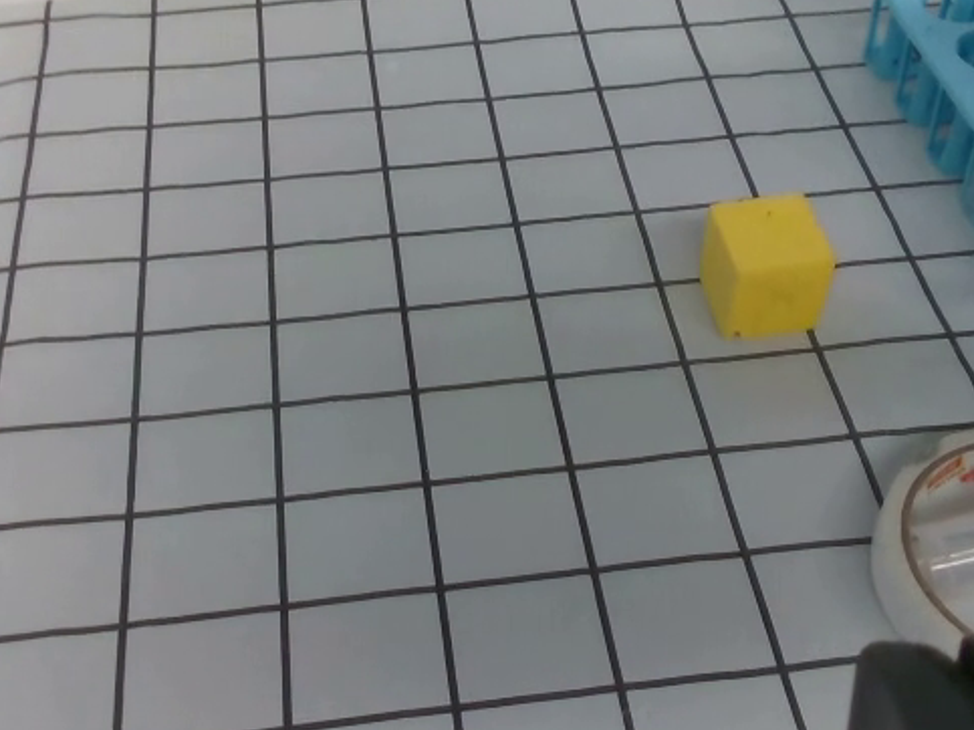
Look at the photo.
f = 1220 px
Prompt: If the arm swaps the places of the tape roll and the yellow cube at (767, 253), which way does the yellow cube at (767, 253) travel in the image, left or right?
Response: Right

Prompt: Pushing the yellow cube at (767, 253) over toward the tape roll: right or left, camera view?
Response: Right

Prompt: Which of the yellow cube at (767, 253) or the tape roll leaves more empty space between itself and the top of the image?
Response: The tape roll

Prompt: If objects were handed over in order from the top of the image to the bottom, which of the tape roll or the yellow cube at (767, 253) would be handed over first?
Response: The yellow cube

